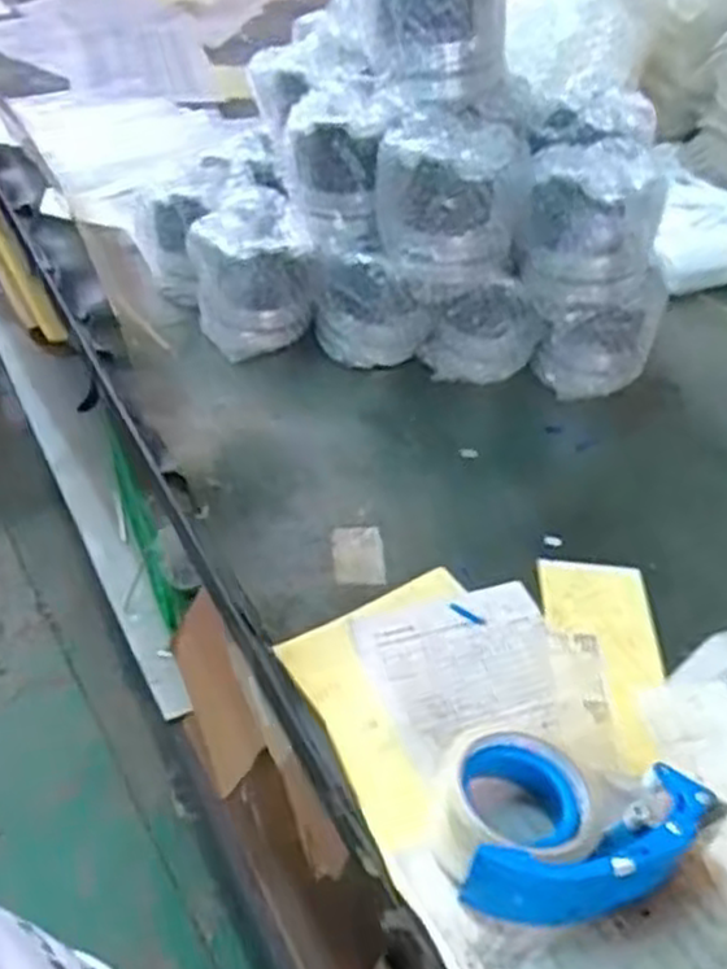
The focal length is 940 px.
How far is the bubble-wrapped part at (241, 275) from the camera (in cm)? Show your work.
Endpoints: (248, 188), (248, 361)
Real span ≈ 16.8 cm
Apparent span = 361 − 188 = 173 px
Depth = focal length × real span ÷ apparent span = 940 × 16.8 ÷ 173 = 91.3 cm
